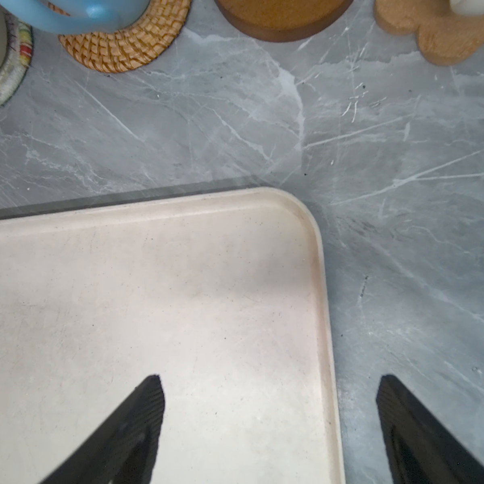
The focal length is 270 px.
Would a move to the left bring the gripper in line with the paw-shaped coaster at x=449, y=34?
No
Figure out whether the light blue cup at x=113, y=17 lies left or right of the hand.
Left
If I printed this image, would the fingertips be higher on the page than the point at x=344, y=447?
Yes
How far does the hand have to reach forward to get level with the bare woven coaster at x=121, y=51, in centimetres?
16.1 cm
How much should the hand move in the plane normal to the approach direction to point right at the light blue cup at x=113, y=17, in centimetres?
9.8 cm to the left, 12.4 cm up
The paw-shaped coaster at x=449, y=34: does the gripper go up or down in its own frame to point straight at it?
Up
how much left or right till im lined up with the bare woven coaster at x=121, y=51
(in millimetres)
103 mm to the left
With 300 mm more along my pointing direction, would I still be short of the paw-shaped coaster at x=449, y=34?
No
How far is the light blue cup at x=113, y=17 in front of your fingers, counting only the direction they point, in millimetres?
147 mm
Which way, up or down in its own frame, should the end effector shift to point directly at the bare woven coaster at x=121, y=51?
Up
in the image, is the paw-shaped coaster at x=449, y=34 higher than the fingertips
Yes
